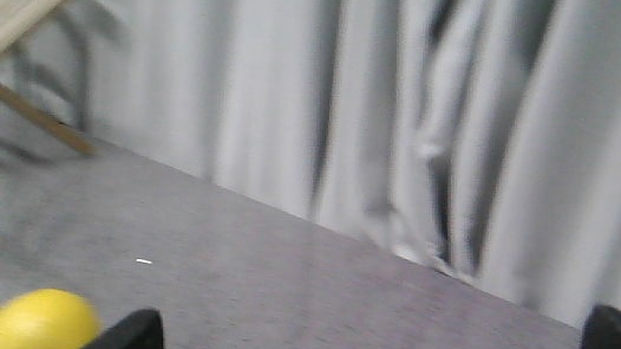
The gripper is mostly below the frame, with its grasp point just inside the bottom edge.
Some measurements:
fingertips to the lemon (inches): 12.0
